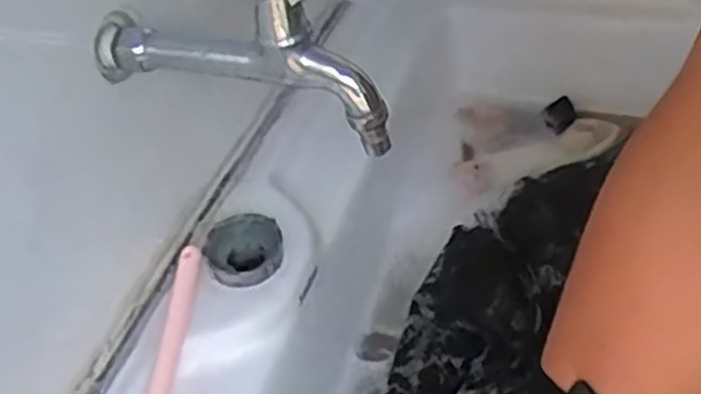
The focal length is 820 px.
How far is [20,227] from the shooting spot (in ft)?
2.431

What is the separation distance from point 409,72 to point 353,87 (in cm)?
36.8

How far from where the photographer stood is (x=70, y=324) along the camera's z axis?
83.4cm

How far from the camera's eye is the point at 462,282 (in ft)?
2.117

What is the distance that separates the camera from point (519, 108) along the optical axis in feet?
2.770

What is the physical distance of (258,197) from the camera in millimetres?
608

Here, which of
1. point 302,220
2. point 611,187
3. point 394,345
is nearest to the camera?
point 611,187

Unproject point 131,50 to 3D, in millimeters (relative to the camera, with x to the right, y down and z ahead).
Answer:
(-120, -82, 475)

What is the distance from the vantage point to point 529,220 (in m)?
0.661

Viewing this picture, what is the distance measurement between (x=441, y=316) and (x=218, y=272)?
0.185 metres

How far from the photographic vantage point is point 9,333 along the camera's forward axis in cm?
78.2

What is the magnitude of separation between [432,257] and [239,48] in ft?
1.052

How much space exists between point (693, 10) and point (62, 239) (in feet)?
2.094

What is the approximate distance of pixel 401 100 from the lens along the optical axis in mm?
807

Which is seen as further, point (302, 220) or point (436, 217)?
point (436, 217)

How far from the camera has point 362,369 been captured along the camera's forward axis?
2.128ft

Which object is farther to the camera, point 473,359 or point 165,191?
point 165,191

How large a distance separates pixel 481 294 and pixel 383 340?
8.9 cm

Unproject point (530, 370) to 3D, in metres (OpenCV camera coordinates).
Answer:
(0.134, 0.127, 0.603)

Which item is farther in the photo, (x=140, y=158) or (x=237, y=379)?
(x=140, y=158)

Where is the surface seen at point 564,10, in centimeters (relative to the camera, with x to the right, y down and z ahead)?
(21.9, -19.1, 81.2)

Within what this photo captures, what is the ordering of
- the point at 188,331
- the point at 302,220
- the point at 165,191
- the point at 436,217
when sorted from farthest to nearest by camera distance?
the point at 165,191 > the point at 436,217 > the point at 302,220 > the point at 188,331

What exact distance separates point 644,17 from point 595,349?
21.07 inches
